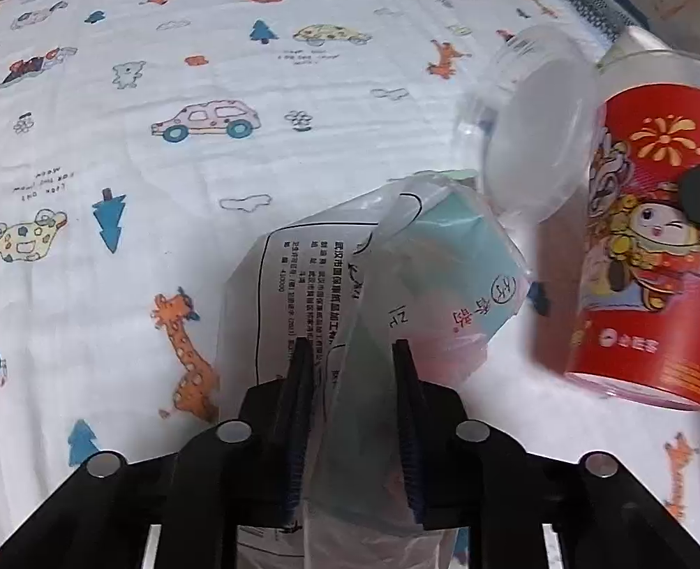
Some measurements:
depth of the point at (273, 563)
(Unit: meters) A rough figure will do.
0.11 meters
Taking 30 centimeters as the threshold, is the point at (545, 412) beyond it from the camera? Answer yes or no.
no
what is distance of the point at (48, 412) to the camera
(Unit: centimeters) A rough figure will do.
13 centimeters
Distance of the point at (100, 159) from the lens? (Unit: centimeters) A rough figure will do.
18 centimeters
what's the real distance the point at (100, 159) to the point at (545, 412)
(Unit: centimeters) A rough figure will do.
23 centimeters
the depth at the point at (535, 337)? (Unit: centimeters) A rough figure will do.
17 centimeters
